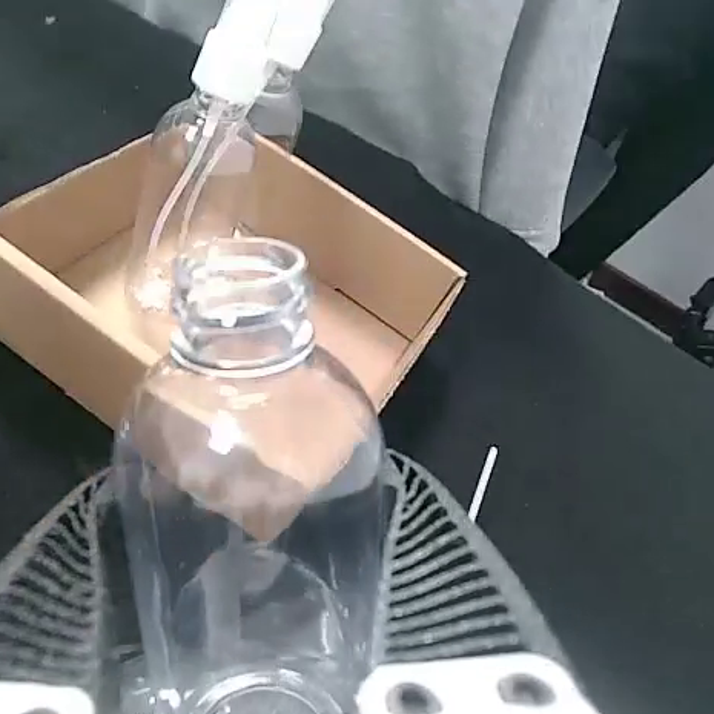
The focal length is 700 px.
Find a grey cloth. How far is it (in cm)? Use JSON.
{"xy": [469, 88], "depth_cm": 36.3}
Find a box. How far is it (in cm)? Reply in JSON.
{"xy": [36, 298], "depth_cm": 25.5}
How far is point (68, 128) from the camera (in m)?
0.377
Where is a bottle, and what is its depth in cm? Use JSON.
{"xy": [203, 146], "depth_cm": 26.4}
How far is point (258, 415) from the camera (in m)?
0.099
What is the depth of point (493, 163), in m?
0.386
